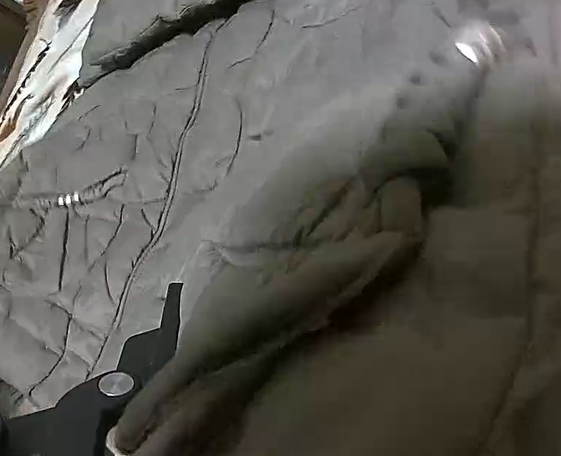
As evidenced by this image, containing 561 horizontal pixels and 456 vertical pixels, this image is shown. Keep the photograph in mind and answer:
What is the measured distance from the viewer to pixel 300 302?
85 mm

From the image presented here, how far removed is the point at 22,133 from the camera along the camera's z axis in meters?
0.66

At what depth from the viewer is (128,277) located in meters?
0.23

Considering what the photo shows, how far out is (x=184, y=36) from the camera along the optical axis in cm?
36.4

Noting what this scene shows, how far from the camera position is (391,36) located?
8.59 inches

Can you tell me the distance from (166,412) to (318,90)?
0.674ft

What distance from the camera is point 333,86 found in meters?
0.23

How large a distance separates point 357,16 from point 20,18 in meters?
1.48

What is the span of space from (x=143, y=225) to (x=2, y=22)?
145.3cm

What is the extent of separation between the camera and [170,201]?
0.25m

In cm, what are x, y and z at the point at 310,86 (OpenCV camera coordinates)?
(1.8, -7.9, 24.4)

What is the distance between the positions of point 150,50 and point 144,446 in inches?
15.68

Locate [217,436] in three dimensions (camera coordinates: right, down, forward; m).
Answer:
(-0.009, 0.035, 0.070)

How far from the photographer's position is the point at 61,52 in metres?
0.74

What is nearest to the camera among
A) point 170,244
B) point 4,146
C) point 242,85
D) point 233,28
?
point 170,244

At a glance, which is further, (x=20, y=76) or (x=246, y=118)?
(x=20, y=76)

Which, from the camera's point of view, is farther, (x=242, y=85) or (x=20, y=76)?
(x=20, y=76)

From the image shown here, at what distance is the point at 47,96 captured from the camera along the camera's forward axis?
2.100 ft

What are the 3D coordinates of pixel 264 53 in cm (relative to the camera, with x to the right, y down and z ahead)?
(-0.9, -11.5, 28.3)

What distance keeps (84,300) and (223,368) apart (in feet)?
0.60

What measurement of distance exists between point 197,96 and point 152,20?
0.401ft

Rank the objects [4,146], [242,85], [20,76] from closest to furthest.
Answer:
[242,85], [4,146], [20,76]

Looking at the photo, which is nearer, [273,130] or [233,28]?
[273,130]
